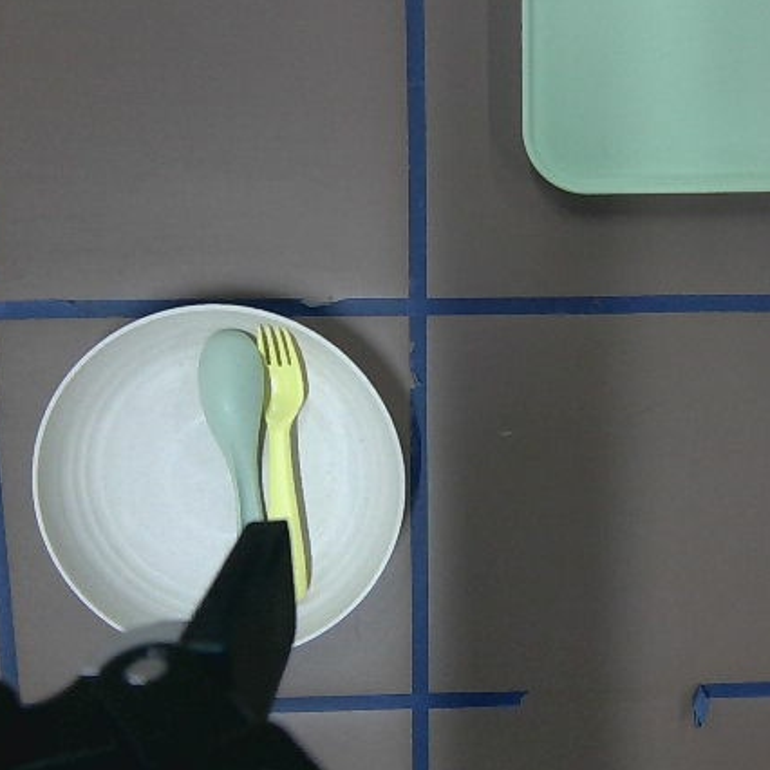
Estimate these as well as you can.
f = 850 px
Input: Compared with the jaws, is the fork on the left or the right?
Output: The fork? left.
Input: How much farther forward along the approach axis is the fork than the fingertips (cm)?
Output: About 29.7 centimeters, forward only.
